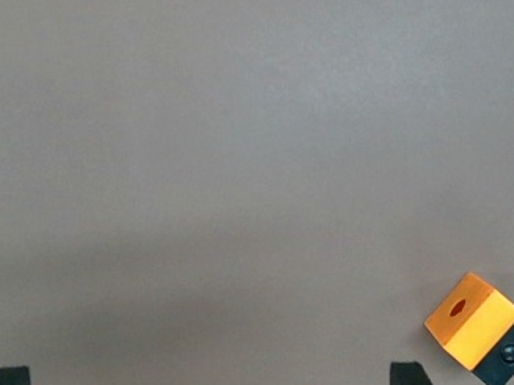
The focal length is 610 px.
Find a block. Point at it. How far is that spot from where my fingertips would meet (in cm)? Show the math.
Where the fingertips would meet: pixel (212, 374), depth ≈ 16.4 cm
Block: pixel (477, 324), depth ≈ 54.0 cm
Ahead = object depth − fingertip depth = 54.0 − 16.4 = 37.6 cm
Right of the fingertips ≈ 21.1 cm
Down from the fingertips ≈ 9.3 cm
Distance = √(ahead² + right² + down²) = √(37.6² + 21.1² + 9.3²) = 44.1 cm
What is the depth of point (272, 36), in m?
0.610
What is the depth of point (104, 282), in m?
0.628
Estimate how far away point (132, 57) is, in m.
0.617
